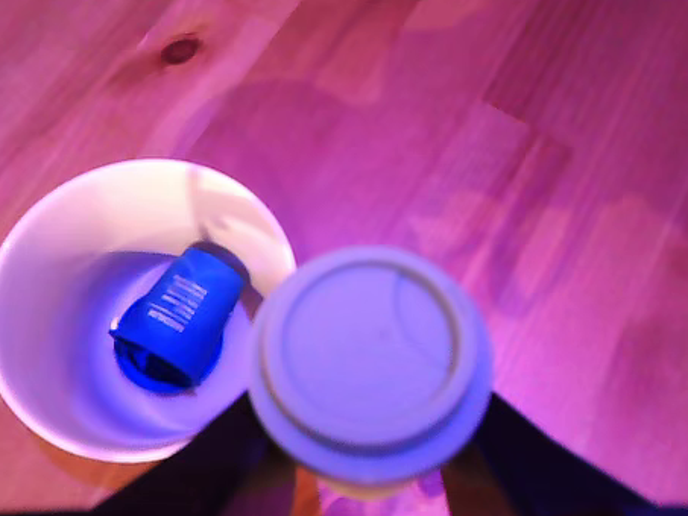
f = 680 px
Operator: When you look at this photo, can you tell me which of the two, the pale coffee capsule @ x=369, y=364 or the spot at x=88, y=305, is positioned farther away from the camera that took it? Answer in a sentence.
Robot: I'd go with the spot at x=88, y=305.
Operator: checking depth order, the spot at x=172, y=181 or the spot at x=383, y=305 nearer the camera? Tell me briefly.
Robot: The spot at x=383, y=305, by the look of it.
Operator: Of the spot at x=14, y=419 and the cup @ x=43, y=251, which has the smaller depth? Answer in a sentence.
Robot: The closer one is the cup @ x=43, y=251.
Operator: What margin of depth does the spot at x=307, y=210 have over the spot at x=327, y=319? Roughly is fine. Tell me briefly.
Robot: Roughly 7 in.
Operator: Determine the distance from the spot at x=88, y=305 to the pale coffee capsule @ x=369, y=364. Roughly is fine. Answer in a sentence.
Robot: It's about 7 in.
